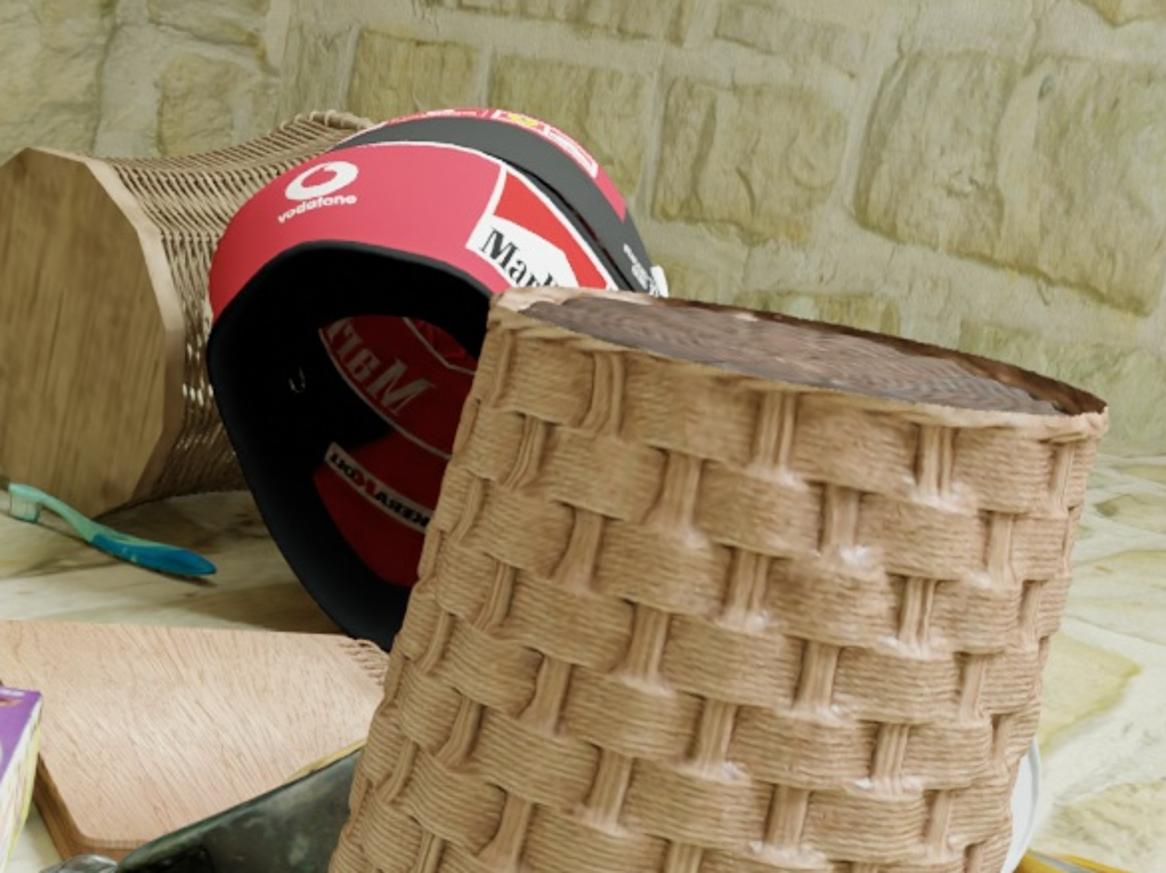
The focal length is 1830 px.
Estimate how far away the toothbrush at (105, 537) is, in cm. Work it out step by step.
Opposite edges: (7, 492), (214, 575)
True span parallel to the image plane ~ 11.1 cm
Apparent span = sqrt((214 - 7)**2 + (575 - 492)**2) = 223 px
Distance = focal length * true span / apparent span = 1830 * 11.1 / 223 = 91.1 cm
